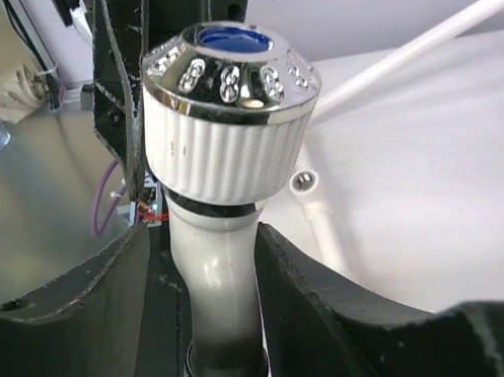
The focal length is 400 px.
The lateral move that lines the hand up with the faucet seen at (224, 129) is 0.6 cm to the right.
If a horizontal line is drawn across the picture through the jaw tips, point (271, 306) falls below it.
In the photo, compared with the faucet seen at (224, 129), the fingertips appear lower.
